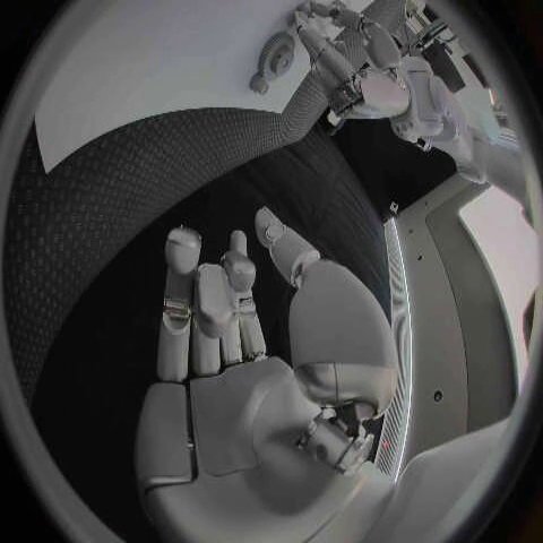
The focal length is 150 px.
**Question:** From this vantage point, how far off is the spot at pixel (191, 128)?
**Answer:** Approx. 13.0 centimetres.

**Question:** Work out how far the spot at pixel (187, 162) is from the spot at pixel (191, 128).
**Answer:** Approx. 4.5 centimetres.

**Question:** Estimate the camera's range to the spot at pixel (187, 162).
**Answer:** Approx. 16.7 centimetres.

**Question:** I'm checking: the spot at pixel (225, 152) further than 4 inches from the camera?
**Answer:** Yes.

